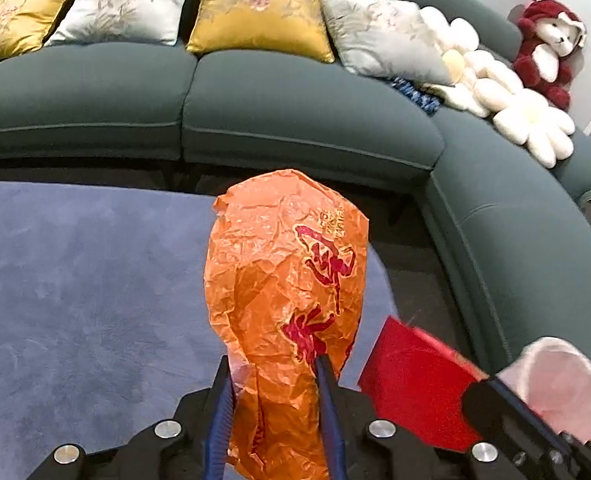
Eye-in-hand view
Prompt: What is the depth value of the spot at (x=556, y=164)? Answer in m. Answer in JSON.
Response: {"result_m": 1.115}

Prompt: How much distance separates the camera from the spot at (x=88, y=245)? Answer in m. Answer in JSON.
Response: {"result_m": 0.307}

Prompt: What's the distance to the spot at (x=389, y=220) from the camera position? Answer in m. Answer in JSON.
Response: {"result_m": 1.202}

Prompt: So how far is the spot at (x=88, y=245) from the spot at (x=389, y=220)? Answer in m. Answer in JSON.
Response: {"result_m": 1.053}

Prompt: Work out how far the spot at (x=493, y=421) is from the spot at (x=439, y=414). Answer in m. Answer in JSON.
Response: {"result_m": 0.043}

